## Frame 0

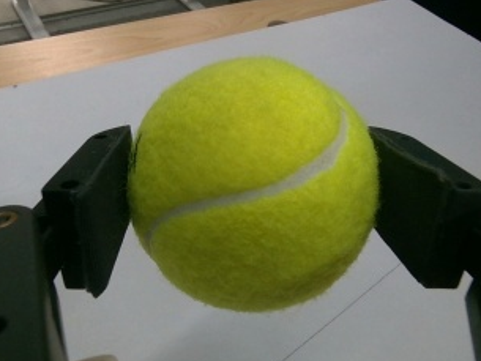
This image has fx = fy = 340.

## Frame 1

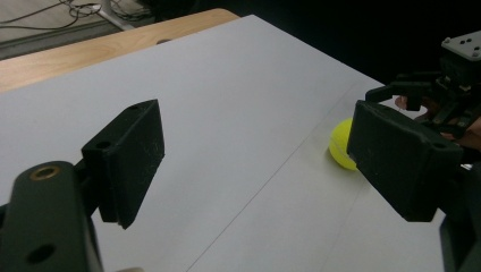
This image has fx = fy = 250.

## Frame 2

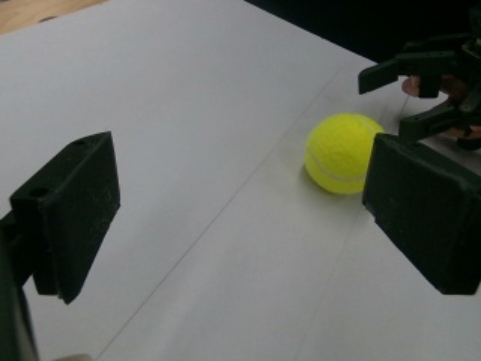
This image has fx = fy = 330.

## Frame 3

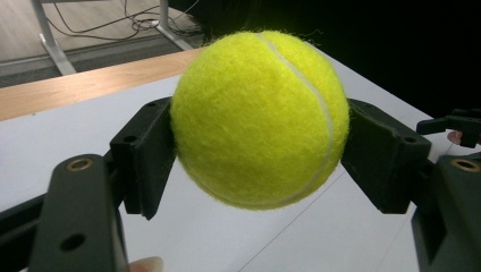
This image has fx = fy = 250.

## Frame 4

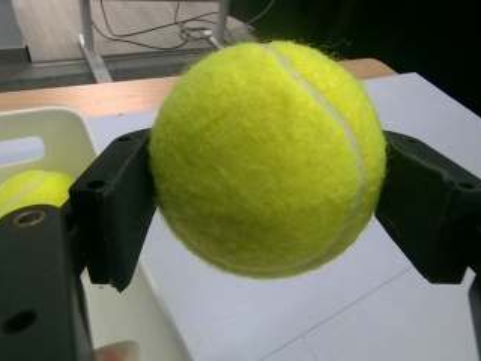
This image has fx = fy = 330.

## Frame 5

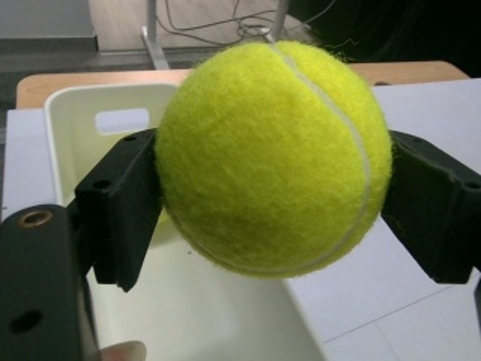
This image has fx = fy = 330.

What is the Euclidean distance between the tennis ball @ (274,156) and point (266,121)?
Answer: 0.7 centimeters
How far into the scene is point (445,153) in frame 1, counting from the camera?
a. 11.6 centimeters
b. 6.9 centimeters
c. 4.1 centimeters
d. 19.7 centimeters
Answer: b
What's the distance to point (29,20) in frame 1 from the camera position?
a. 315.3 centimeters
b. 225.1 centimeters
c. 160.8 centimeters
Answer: c
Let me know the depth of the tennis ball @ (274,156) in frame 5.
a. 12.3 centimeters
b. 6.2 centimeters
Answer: b
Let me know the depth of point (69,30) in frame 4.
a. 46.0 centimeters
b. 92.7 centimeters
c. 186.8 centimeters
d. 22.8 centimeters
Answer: c
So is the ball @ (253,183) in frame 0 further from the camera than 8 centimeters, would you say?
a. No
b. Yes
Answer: a
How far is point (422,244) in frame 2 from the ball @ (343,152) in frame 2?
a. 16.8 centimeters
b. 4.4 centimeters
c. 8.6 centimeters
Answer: a
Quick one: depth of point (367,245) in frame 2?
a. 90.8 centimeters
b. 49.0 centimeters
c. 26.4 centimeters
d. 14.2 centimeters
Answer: c
